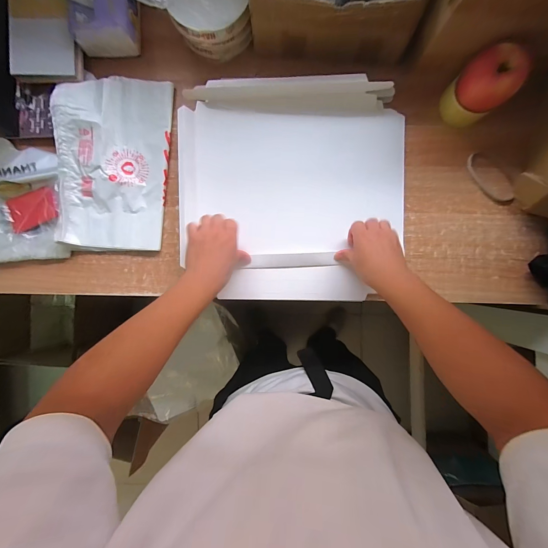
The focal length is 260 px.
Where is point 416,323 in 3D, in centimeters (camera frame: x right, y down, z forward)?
(17.9, 6.2, 32.8)

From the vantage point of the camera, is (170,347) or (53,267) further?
(53,267)

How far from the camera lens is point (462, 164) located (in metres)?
0.47

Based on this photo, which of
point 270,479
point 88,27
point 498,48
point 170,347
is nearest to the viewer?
point 270,479

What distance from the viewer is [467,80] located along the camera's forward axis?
0.39 metres

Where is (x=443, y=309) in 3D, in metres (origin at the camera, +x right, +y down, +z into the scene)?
(0.201, 0.041, 0.309)

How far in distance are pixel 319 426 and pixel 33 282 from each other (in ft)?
1.87

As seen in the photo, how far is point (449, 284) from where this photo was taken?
1.562 feet

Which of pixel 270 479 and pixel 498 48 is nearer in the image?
pixel 270 479

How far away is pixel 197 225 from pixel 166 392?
59.2 cm

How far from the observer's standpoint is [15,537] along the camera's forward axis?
159 millimetres

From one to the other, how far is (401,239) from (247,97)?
373mm

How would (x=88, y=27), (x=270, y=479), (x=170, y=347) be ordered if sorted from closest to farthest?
1. (x=270, y=479)
2. (x=170, y=347)
3. (x=88, y=27)

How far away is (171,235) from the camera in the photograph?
487 millimetres

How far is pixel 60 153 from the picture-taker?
0.45 m

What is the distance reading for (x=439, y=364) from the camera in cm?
30.7

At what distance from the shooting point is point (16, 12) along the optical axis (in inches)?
17.81

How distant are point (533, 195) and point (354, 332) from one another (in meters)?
0.94

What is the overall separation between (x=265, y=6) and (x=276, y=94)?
112 millimetres

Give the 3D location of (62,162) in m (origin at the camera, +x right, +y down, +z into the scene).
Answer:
(-0.364, -0.193, 0.456)

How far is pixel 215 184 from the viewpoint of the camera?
468 millimetres

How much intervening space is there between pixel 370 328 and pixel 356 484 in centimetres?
109.9

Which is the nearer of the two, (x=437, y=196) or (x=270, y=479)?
(x=270, y=479)
